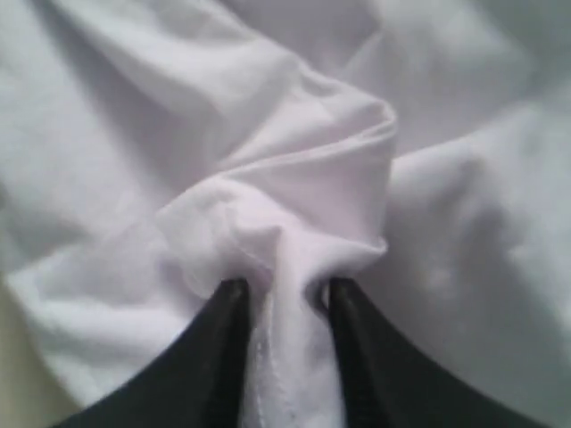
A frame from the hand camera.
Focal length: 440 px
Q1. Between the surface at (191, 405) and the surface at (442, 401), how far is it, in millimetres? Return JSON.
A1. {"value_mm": 36}

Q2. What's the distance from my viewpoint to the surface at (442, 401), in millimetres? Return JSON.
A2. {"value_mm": 64}

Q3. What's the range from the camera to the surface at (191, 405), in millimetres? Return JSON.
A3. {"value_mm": 64}

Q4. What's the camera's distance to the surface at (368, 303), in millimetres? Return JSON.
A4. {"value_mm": 100}

